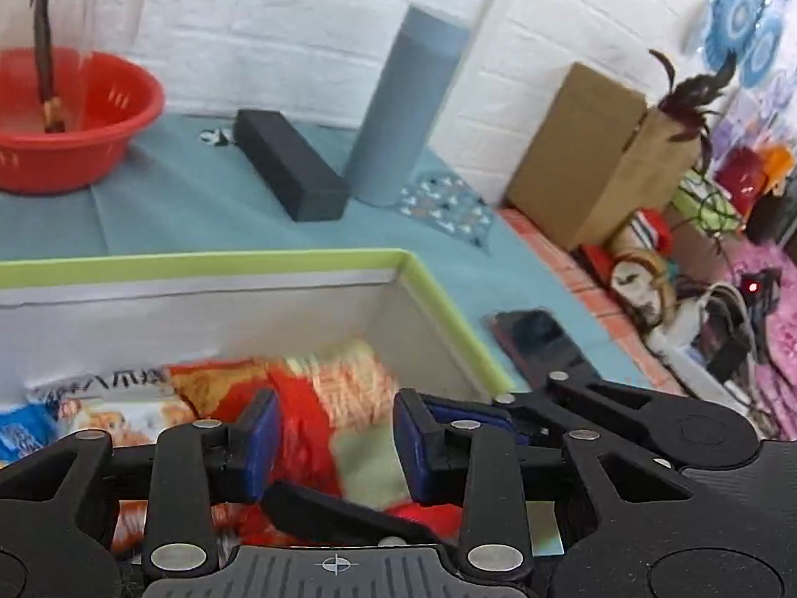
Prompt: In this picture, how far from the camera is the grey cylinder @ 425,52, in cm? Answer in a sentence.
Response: Seen from the camera, the grey cylinder @ 425,52 lies at a depth of 41.3 cm.

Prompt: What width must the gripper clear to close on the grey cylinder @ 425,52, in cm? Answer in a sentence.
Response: A gripper closing on the grey cylinder @ 425,52 needs an opening of about 5.7 cm.

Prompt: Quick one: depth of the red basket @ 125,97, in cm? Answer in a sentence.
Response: The red basket @ 125,97 is at a depth of 41.5 cm.

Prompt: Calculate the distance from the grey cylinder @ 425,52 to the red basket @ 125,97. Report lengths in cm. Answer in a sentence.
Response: The red basket @ 125,97 lies at a distance from the grey cylinder @ 425,52 of about 25.6 cm.

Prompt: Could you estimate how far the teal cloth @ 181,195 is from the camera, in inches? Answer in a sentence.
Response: The distance between the lens and the teal cloth @ 181,195 is 15.9 in.

